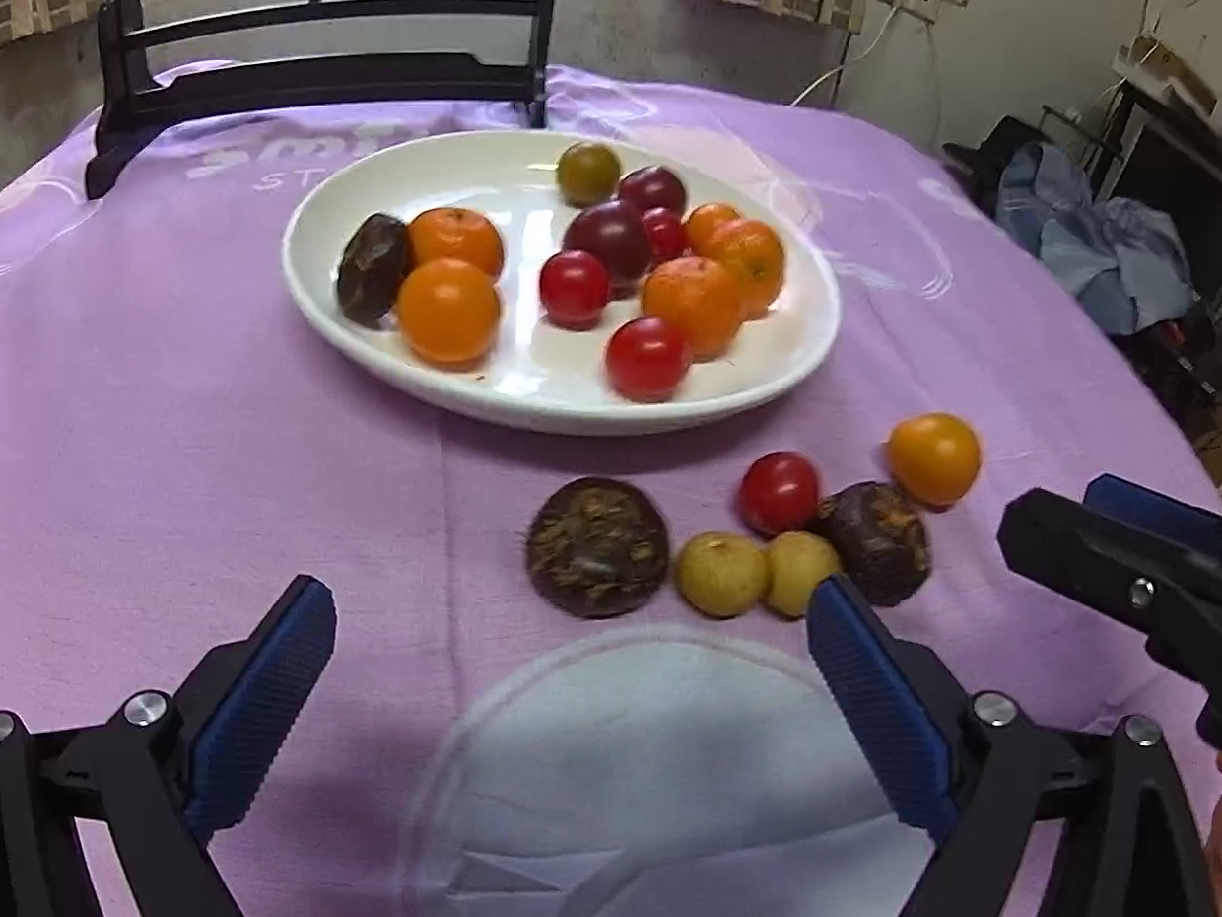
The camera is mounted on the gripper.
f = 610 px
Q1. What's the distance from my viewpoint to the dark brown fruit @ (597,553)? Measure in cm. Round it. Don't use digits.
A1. seventeen centimetres

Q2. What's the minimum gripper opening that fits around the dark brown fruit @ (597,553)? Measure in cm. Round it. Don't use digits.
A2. four centimetres

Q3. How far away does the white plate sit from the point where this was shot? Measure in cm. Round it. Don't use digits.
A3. twenty-three centimetres

